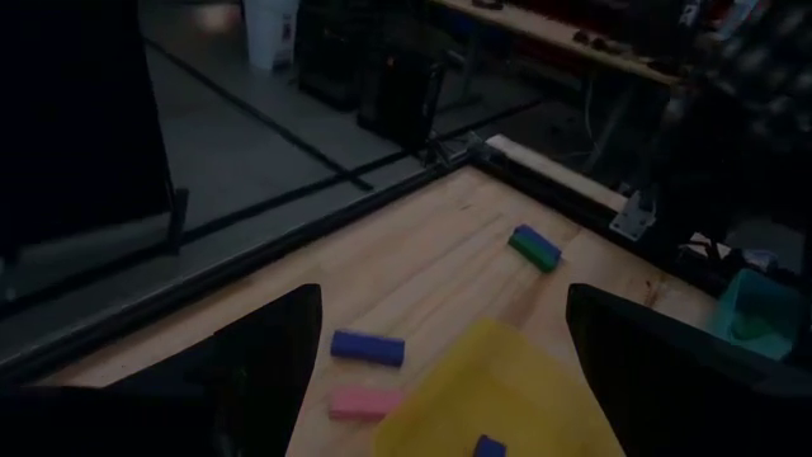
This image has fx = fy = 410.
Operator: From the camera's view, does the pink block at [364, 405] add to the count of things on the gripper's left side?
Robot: yes
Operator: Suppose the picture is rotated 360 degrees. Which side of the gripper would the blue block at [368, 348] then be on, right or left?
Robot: left
